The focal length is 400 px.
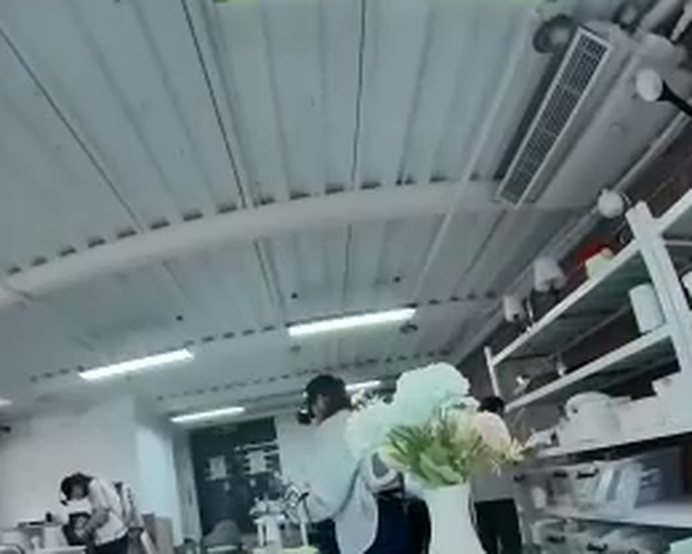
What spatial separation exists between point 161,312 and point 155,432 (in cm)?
190.0

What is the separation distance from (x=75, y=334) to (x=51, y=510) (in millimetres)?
2404

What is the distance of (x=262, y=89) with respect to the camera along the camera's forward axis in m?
2.169

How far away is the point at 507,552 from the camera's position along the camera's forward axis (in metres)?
2.372

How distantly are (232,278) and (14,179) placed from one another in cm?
195.9

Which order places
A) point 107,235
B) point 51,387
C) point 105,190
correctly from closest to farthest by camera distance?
point 105,190 < point 107,235 < point 51,387

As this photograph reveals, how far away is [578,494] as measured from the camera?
2.063 meters

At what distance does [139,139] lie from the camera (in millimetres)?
2196

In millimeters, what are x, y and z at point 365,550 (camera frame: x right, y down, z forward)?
(108, 1027, 1302)

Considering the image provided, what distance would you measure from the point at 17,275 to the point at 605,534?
14.677ft

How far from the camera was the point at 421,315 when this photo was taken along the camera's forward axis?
4983 mm

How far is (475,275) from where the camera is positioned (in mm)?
4475

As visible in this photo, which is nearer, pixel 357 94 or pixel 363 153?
pixel 357 94

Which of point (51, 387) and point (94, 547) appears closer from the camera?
point (94, 547)

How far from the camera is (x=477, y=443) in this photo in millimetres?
440

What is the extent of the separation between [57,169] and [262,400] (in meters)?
3.635

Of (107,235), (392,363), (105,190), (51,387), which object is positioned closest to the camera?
(105,190)

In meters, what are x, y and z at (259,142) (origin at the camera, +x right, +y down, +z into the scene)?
(-0.488, -0.813, 2.475)

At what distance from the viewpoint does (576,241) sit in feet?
11.071

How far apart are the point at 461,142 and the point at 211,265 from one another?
83.29 inches

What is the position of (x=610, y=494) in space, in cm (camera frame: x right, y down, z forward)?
(156.2, 107.6, 187.7)

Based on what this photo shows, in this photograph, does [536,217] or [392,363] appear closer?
[536,217]

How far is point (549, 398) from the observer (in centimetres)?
293.3
